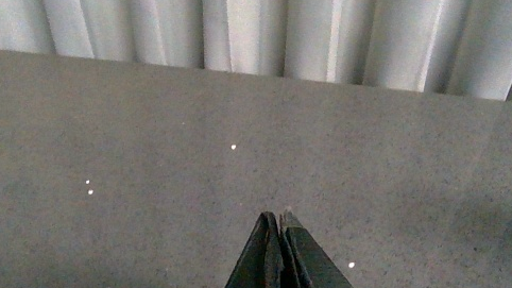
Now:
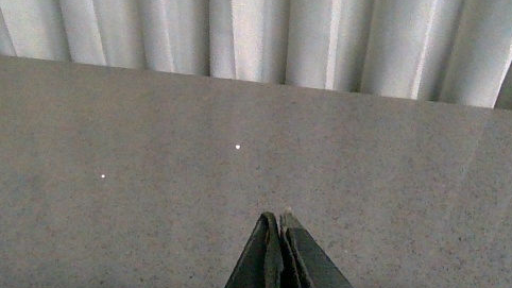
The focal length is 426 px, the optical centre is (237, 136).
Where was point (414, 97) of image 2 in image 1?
[421, 89]
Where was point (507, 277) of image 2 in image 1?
out of view
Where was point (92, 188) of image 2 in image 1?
[76, 196]
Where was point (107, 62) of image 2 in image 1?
[95, 54]
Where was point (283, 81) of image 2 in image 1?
[281, 73]
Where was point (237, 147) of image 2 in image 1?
[233, 147]
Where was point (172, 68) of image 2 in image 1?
[164, 60]
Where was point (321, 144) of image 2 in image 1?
[323, 142]
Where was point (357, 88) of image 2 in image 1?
[360, 80]
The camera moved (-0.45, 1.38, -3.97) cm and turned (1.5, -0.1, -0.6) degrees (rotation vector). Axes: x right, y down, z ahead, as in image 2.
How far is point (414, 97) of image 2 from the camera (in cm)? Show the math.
Same point in image 1: (421, 89)
Lens distortion: small
Without the rotation = (421, 89) rotated by (-1.5, 0.1, 0.6) degrees = (422, 102)
Parallax in x = 422 - 414 = 8 px, too small to triangulate
Estimated depth: about 72.1 cm
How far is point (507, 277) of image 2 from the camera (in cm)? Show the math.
Same point in image 1: out of view, so can't triangulate
Estimated depth: about 38.8 cm
